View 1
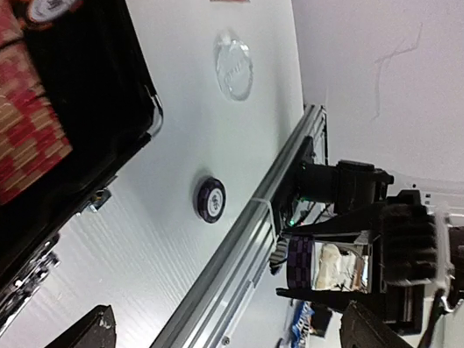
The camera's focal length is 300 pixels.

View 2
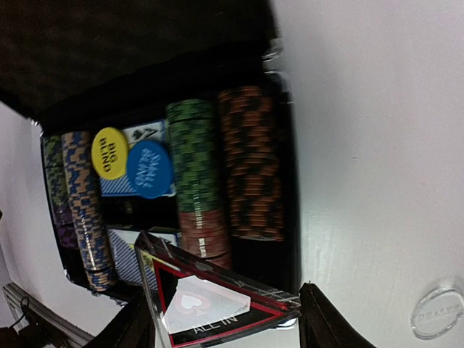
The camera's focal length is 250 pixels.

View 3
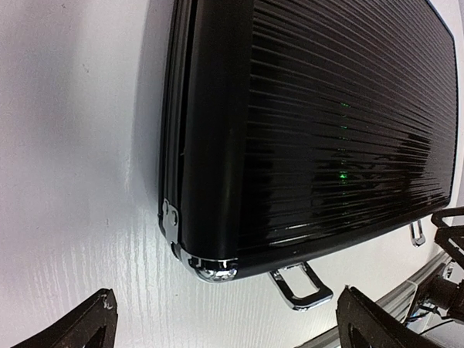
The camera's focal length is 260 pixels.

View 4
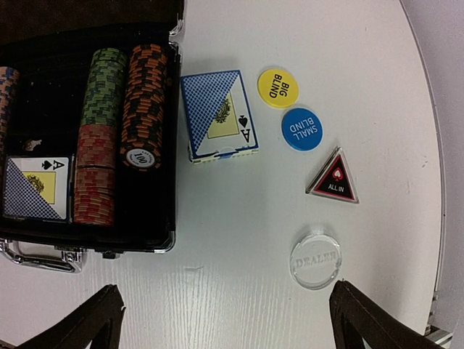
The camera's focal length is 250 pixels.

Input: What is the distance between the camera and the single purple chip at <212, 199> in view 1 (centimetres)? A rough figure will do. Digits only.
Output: 27
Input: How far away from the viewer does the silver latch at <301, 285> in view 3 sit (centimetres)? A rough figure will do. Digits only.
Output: 21
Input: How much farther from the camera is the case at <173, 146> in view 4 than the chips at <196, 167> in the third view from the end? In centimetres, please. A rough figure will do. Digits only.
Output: 4
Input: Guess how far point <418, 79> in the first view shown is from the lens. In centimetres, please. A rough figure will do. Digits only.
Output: 46
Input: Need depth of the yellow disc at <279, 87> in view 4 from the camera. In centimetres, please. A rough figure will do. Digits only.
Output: 27
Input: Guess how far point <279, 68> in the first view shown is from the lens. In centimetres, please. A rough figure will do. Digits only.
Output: 41
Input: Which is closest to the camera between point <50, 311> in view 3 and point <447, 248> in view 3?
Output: point <50, 311> in view 3
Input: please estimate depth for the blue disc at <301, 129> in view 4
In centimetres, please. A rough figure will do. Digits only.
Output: 27
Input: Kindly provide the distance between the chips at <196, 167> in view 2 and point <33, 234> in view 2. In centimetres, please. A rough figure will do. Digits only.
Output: 40
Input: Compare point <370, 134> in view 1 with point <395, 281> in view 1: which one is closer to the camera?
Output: point <395, 281> in view 1
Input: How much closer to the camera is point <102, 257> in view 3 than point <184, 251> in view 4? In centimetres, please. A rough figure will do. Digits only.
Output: 11
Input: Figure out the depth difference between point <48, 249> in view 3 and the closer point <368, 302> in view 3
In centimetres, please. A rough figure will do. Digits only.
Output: 3
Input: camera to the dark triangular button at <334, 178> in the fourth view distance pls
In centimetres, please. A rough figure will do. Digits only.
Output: 27
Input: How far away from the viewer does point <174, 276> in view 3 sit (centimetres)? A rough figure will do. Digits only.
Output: 15
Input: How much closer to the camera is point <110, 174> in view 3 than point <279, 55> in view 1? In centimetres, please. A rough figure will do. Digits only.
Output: 28
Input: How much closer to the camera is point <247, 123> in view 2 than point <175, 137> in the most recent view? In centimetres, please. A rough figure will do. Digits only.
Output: 6
